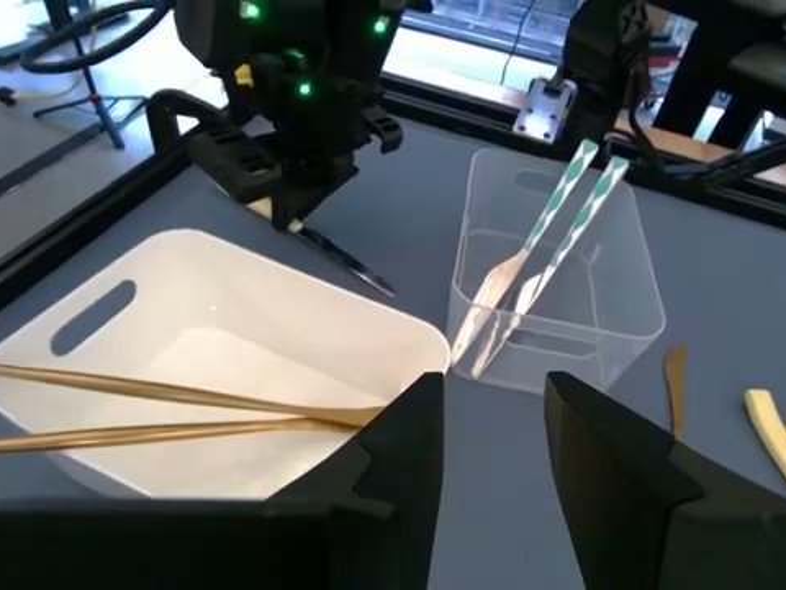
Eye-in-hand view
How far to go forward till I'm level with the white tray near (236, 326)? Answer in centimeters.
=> 23.5cm
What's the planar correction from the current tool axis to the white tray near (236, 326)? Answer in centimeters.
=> left 15.2cm; down 8.4cm
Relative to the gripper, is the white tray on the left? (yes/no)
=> yes
